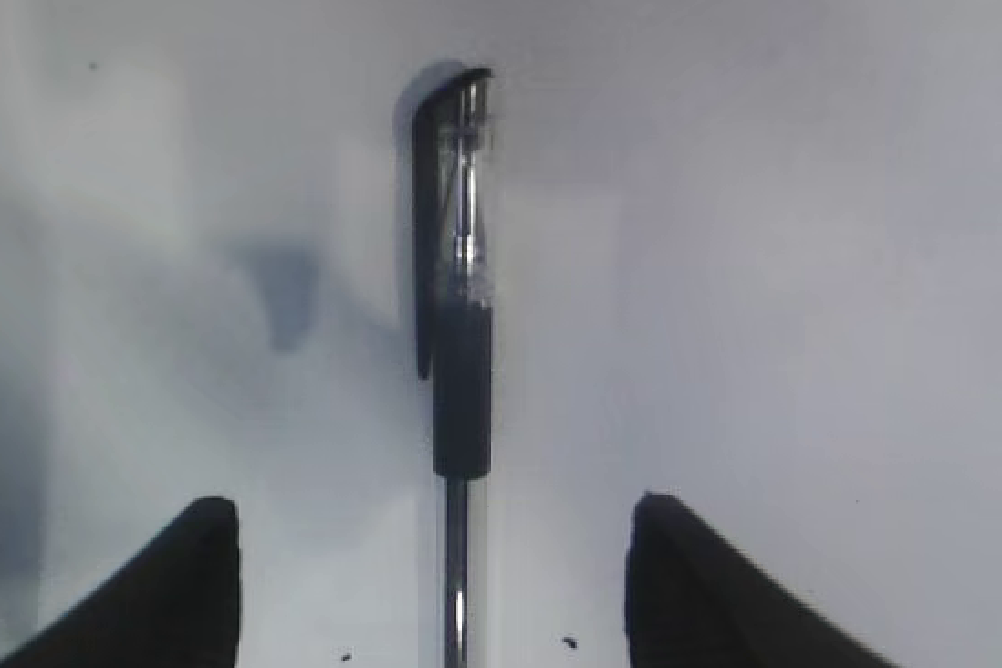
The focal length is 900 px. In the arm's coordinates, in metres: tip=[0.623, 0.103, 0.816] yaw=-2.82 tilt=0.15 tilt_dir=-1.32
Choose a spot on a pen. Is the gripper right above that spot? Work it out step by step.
Pen: at (459, 391)
Spot straight below the gripper: (429, 458)
Gap right in the picture: about 0.005 m
Gap up in the picture: about 0.013 m
Picture right, in the arm's axes = (cos(yaw), sin(yaw)) = (cos(-2.82), sin(-2.82)) = (-0.949, -0.316)
Picture up, in the arm's axes = (-sin(yaw), cos(yaw)) = (0.316, -0.949)
Move = gap right * picture right + gap up * picture up = 0.005 * (-0.949, -0.316) + 0.013 * (0.316, -0.949) = (-0.001, -0.014) m
New position = tip + move = (0.623, 0.103) + (-0.001, -0.014) = (0.622, 0.089) m
Length of the move = sqrt((-0.001)^2 + (-0.014)^2) = 0.014 m
Lined up (within 0.02 m)? 0.014 < 0.02, so yes
